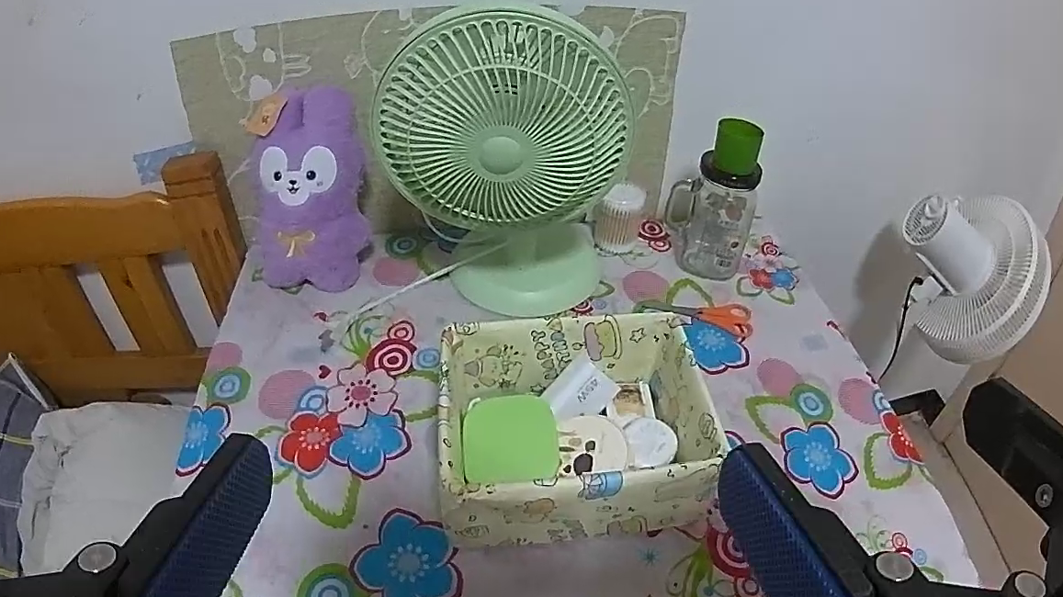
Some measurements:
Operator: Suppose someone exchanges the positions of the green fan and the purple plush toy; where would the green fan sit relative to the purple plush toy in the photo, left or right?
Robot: left
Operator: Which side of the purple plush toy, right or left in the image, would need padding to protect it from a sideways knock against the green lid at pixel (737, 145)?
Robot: right
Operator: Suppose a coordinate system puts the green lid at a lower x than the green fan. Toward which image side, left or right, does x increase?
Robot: left
